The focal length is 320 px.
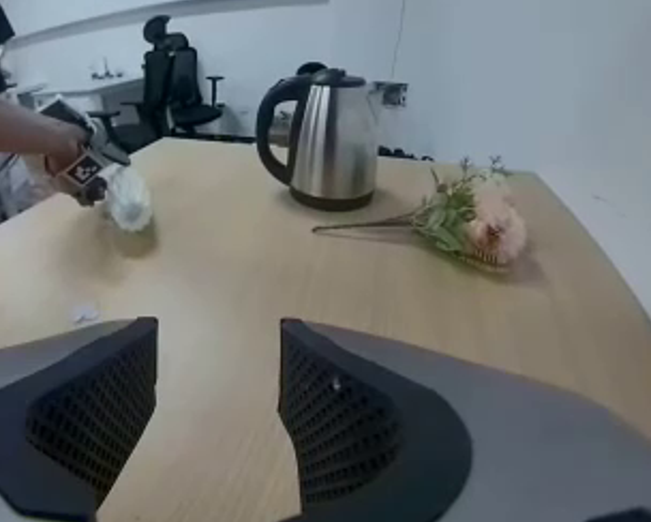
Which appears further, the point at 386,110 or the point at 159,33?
the point at 386,110

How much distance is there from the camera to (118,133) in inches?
65.51

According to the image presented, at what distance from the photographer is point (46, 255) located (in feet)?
1.179

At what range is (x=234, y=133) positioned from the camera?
9.535 ft

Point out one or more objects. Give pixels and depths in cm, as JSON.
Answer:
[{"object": "steel kettle", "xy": [326, 137], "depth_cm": 49.9}]

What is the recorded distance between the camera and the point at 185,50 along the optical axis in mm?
2236

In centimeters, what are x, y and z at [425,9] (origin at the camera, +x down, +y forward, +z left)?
(-173.9, 199.7, -87.2)

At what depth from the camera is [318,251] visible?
0.466 meters

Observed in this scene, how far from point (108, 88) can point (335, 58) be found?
194.7 centimetres

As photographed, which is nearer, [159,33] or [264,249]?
[264,249]

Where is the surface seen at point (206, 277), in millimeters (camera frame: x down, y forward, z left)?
(25, 395, 145)

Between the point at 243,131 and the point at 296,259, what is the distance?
9.280 ft

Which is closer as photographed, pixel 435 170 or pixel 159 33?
pixel 435 170

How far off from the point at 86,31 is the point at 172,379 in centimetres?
408.1

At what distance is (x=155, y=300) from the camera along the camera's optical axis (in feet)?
1.141

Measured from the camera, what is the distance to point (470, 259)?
0.469 m

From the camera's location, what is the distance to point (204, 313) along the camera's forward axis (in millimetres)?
349

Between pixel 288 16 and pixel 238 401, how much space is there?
2833 millimetres
